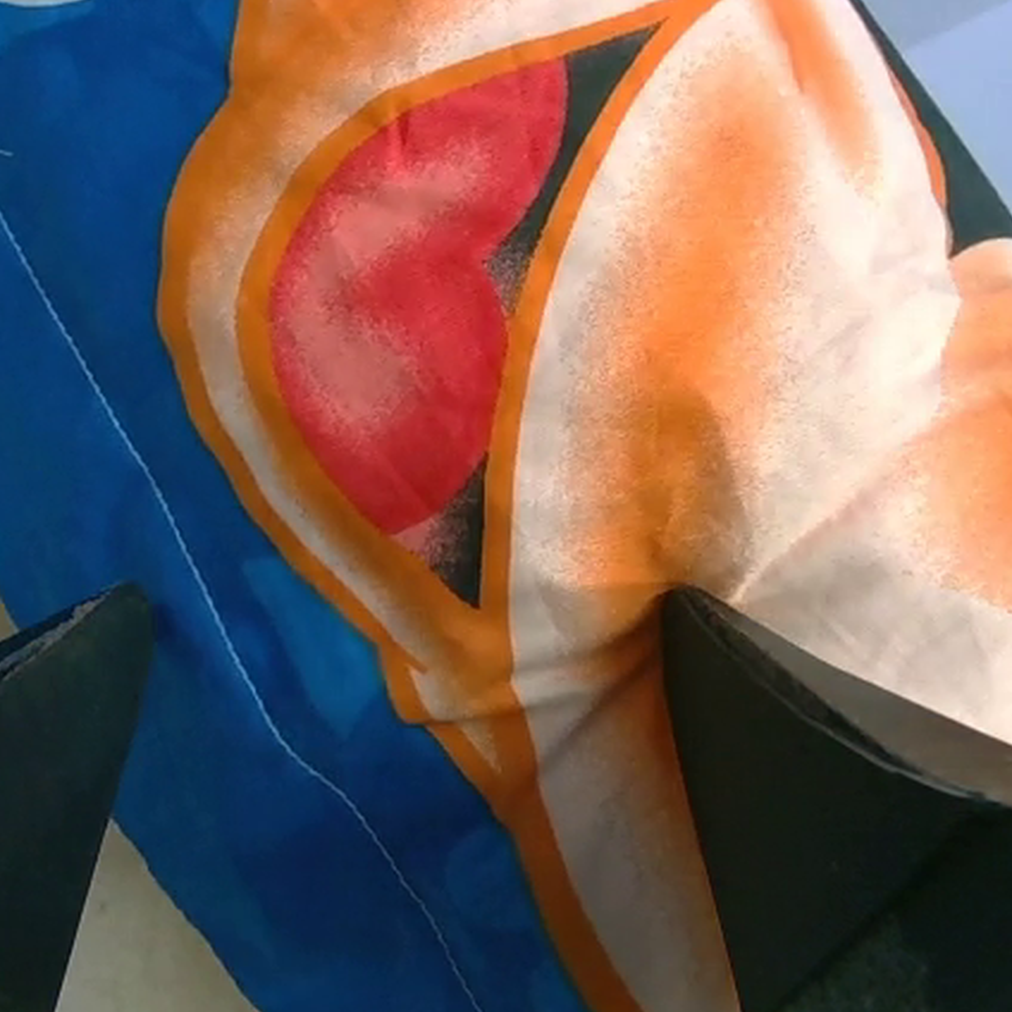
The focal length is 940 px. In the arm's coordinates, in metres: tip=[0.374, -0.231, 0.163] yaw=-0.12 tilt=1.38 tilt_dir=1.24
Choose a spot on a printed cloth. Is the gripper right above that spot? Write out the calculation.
Printed cloth: pixel (636, 395)
Where the gripper would land: (405, 598)
Error right in the picture ≈ 0.008 m
Error up in the picture ≈ 0.026 m
Picture right, in the arm's axes = (cos(yaw), sin(yaw)) = (cos(-0.12), sin(-0.12)) = (0.993, -0.120)
Picture up, in the arm's axes = (-sin(yaw), cos(yaw)) = (0.120, 0.993)
Move = error right × picture right + error up × picture up = 0.008 × (0.993, -0.120) + 0.026 × (0.120, 0.993) = (0.011, 0.025) m
New position = tip + move = (0.374, -0.231) + (0.011, 0.025) = (0.385, -0.206) m
Distance to move = √(0.011² + 0.025²) = 0.027 m
Lined up (within 0.02 m)? 0.027 ≥ 0.02, so no
